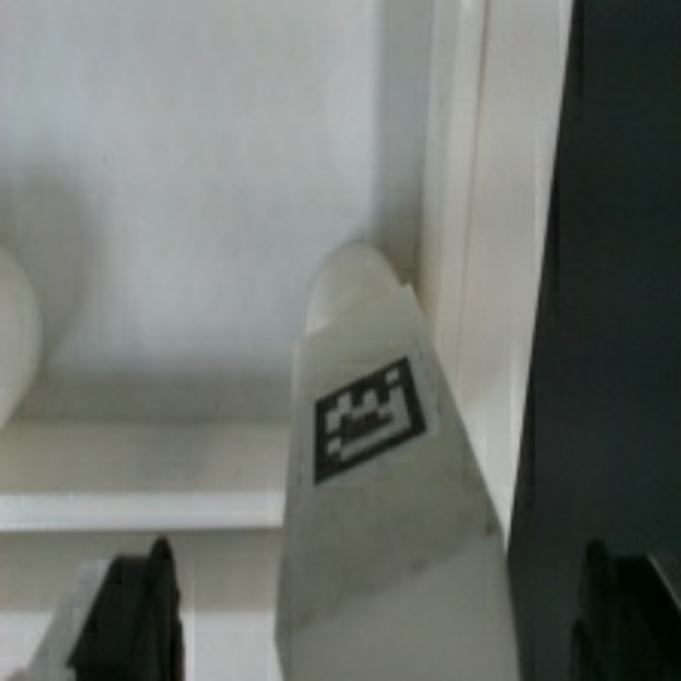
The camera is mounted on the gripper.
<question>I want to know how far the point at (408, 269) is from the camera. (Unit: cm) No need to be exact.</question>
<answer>16 cm</answer>
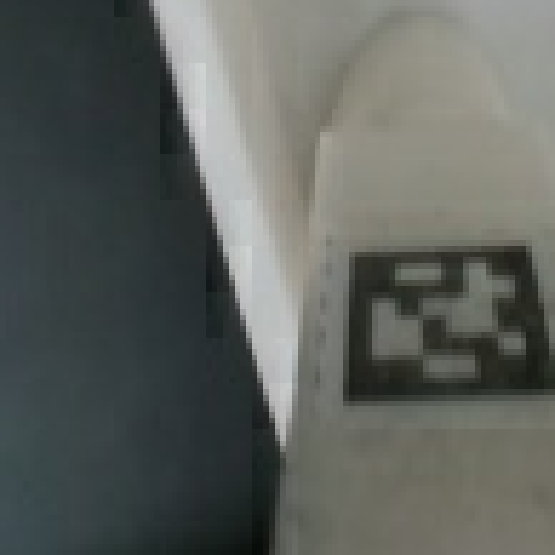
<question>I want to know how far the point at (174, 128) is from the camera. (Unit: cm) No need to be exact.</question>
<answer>16 cm</answer>
